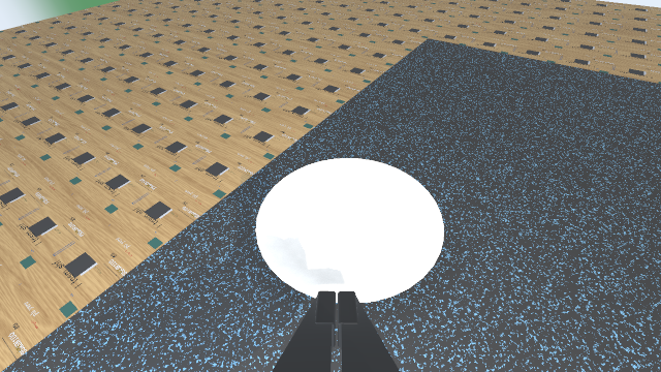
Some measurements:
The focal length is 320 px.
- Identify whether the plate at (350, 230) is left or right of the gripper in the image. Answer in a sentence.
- Aligning the TCP with the plate at (350, 230) requires a shift to the right.
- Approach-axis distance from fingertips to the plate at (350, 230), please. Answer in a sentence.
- Only counting the approach direction, the plate at (350, 230) is forward of the fingertip plane by 21.2 centimeters.
